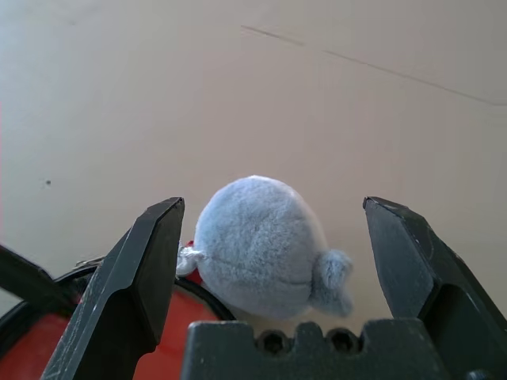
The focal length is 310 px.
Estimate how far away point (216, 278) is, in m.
0.20
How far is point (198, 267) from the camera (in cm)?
20.6
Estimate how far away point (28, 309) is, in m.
0.21
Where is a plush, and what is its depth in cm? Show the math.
Pixel: (261, 255)
Edge pixels: (202, 212), (350, 298)
Apparent size = √((350 - 202)² + (298 - 212)²) = 171 px
Physical size ≈ 11.0 cm
Distance = focal length · physical size / apparent size = 310 · 11.0 / 171 = 19.9 cm
